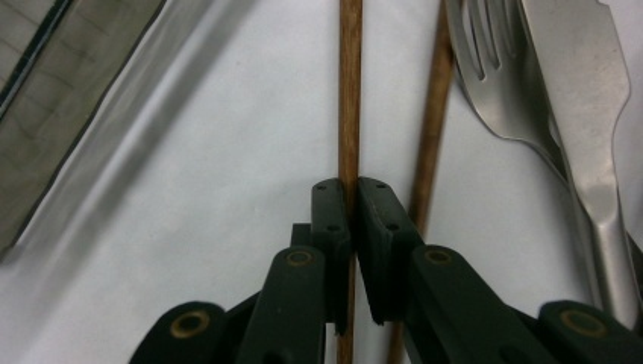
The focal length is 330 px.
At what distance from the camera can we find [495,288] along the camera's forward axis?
0.112m

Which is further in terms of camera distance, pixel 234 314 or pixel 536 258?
pixel 536 258

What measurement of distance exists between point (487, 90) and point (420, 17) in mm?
31

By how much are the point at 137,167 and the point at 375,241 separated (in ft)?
0.268

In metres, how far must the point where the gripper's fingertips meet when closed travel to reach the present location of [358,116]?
0.030

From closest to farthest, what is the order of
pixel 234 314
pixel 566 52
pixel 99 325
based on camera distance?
1. pixel 234 314
2. pixel 566 52
3. pixel 99 325

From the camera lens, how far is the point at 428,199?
0.109 metres

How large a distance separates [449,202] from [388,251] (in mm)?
47

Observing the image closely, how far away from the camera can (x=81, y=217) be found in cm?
10.9

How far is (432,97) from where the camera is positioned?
10.6cm

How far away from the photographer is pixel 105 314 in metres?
0.112

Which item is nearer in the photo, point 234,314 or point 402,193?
point 234,314

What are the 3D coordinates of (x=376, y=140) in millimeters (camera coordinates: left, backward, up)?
(-18, -108, 14)

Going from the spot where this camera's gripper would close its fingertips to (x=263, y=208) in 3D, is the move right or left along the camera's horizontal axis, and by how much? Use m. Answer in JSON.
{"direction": "left", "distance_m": 0.029}

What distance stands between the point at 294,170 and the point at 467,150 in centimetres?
5.7

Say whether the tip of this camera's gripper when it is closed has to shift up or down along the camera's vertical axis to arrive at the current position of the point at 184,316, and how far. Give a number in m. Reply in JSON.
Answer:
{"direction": "down", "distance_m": 0.016}

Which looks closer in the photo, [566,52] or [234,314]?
[234,314]

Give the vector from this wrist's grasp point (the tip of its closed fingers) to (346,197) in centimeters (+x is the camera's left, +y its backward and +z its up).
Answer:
(0.2, 2.0, 0.3)

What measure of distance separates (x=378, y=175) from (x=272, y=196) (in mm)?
35

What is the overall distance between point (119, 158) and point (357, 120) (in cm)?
7.9

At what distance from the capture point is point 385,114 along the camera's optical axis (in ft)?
0.351

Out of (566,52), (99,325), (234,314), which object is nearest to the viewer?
(234,314)

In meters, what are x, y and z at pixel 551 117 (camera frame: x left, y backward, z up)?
(-0.067, -0.096, 0.019)

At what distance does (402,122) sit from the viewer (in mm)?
107

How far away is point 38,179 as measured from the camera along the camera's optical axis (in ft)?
0.325

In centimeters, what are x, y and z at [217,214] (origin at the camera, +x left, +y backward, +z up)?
(3.4, -11.0, -1.1)

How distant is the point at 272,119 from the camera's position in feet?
0.351
